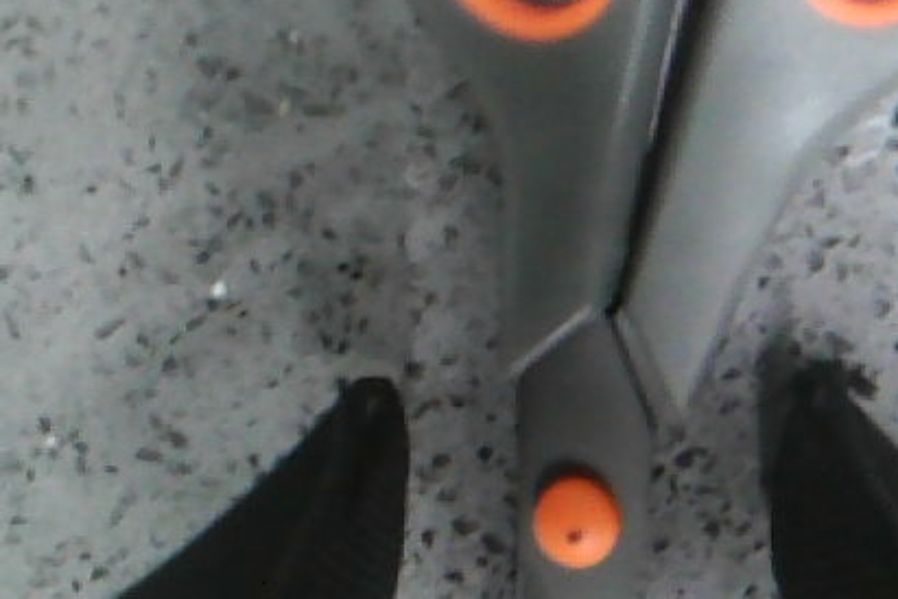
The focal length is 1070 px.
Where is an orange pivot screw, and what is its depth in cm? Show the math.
Position in the image: (577, 517)
Edge pixels: (576, 468), (576, 569)
Apparent span = 569 − 468 = 101 px
Real span ≈ 1.2 cm
Distance = focal length × real span / apparent span = 1070 × 1.2 / 101 = 12.7 cm
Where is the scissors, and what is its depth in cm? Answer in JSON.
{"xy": [639, 110], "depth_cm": 11.7}
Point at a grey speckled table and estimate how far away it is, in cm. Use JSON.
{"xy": [160, 110], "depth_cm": 13.1}
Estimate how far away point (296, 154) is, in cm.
13.0
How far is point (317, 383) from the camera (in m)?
0.134
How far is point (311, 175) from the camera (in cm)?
13.0
